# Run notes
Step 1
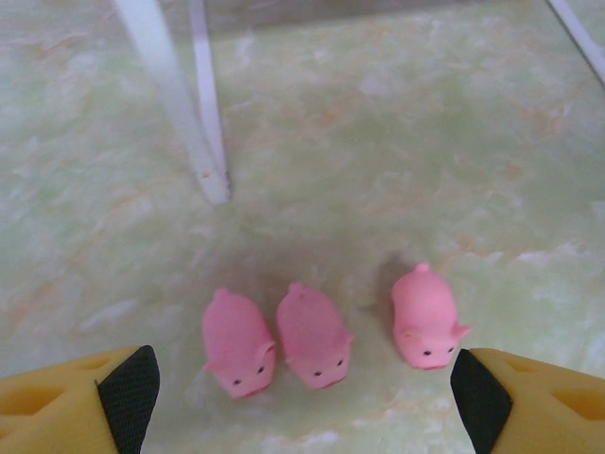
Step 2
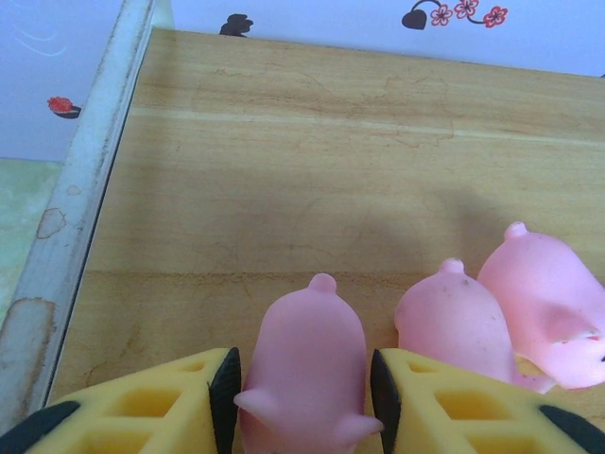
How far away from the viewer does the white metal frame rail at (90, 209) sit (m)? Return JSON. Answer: {"result_m": 0.099}
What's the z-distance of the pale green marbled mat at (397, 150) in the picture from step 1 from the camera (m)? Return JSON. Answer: {"result_m": 0.238}
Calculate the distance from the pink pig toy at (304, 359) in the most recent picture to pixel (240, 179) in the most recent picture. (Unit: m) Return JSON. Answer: {"result_m": 0.078}
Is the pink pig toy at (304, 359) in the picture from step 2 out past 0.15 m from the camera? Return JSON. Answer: {"result": false}
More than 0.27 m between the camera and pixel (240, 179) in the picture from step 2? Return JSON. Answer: {"result": false}
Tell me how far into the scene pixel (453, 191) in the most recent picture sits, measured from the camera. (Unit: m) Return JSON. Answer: {"result_m": 0.151}
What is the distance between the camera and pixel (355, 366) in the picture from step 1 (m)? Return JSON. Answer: {"result_m": 0.186}
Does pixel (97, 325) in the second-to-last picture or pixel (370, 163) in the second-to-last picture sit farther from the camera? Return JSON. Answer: {"result": "pixel (370, 163) in the second-to-last picture"}
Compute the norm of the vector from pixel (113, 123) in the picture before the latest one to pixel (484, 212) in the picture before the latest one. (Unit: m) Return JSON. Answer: {"result_m": 0.243}
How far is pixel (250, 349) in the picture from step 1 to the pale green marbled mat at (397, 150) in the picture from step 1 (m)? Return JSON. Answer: {"result_m": 0.152}
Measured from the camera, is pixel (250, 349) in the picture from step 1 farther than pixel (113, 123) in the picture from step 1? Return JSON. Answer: {"result": false}
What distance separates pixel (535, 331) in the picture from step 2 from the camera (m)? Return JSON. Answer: {"result_m": 0.105}
